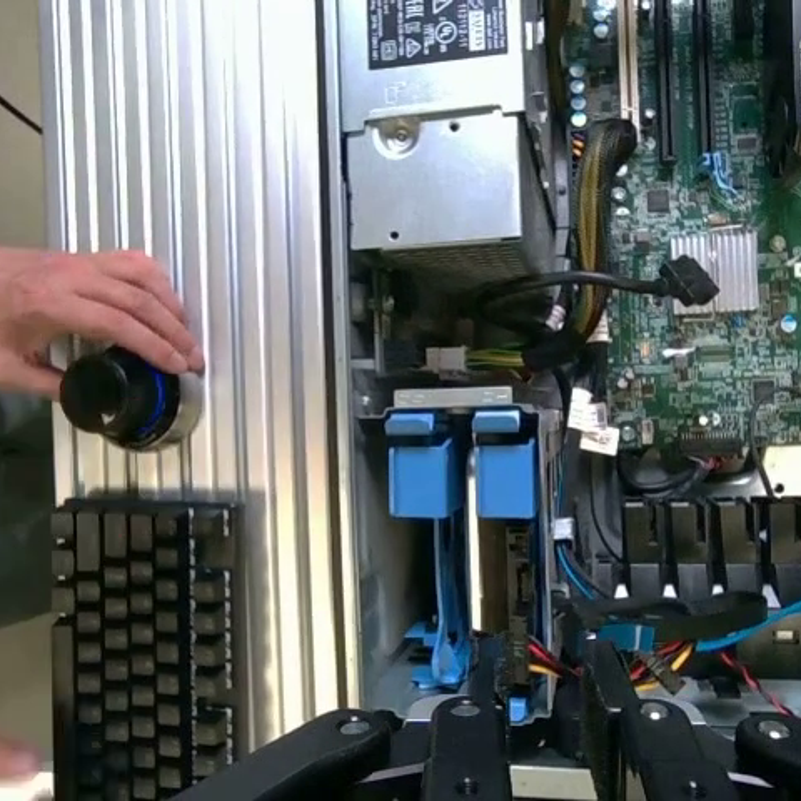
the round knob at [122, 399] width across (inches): 2.1
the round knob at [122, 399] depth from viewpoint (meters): 0.387
